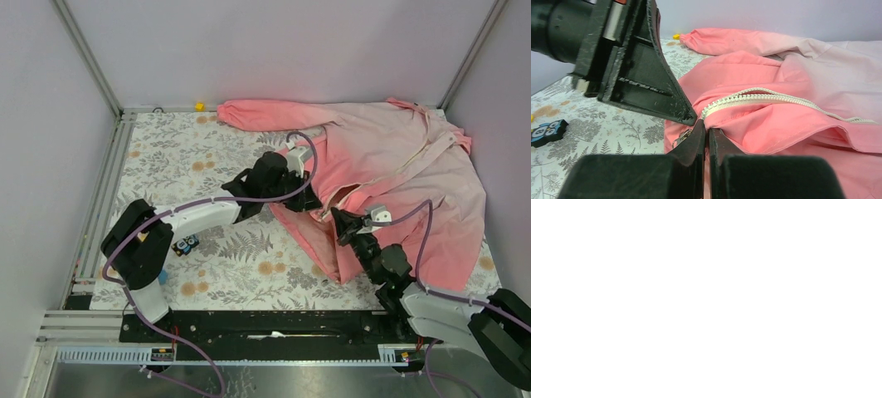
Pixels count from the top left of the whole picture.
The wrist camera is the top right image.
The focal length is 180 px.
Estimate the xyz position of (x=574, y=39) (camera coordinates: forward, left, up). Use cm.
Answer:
(14.0, 10.6, 4.9)

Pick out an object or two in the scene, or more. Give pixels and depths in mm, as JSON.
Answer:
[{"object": "zipper teeth", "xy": [747, 97], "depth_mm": 128}]

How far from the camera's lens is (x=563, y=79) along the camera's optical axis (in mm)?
590

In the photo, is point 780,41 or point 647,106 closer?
point 647,106

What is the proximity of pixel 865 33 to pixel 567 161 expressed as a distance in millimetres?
760

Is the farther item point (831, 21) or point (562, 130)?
point (831, 21)

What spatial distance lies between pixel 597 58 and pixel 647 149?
23.2cm

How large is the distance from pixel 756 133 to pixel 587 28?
146 millimetres

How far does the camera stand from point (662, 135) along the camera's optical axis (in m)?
0.352

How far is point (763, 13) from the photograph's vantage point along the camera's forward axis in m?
0.551

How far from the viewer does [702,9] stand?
63.4 centimetres

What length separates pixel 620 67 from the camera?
146mm

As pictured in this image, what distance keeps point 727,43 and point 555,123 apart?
19.36 inches

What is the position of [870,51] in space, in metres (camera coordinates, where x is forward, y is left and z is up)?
(0.411, -0.378, 0.116)

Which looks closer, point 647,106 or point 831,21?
point 647,106

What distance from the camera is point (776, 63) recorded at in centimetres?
42.5

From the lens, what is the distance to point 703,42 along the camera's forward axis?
0.603 meters

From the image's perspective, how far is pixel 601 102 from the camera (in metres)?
0.146
